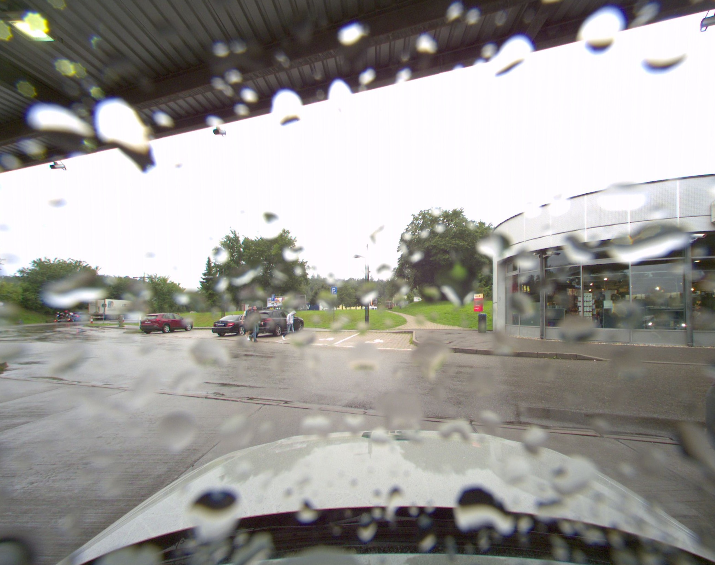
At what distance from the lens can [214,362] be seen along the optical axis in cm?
989

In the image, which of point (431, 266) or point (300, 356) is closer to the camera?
point (300, 356)

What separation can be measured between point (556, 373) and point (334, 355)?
264 inches

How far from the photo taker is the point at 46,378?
8.30 m

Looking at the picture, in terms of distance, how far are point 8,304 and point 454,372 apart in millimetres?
70190

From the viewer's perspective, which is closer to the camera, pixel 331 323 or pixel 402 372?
pixel 402 372

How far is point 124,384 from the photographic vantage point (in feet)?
24.1

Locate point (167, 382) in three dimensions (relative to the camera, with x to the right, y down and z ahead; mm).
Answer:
(-3993, 2102, 7273)

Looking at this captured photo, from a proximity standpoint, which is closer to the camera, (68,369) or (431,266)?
(68,369)

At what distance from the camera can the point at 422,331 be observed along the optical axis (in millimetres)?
18085

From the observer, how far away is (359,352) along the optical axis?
1143 centimetres

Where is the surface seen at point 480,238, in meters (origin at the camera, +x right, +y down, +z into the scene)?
(15.56, -5.43, 41.26)

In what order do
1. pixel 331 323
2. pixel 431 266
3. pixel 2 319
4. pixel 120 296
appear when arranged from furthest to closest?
pixel 120 296
pixel 2 319
pixel 431 266
pixel 331 323

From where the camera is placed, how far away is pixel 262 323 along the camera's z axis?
57.9 feet

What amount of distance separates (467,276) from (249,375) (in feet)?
119

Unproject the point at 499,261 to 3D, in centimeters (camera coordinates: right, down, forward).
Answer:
(727, -104, 1645)

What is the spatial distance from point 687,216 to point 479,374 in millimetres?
9348

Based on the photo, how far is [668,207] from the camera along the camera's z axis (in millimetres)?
10217

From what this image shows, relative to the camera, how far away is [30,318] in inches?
2141

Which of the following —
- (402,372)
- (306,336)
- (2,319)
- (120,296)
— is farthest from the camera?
(120,296)

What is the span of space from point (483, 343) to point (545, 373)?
15.4 ft

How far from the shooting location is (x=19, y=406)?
5.74m

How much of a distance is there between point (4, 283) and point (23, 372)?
62.8 m
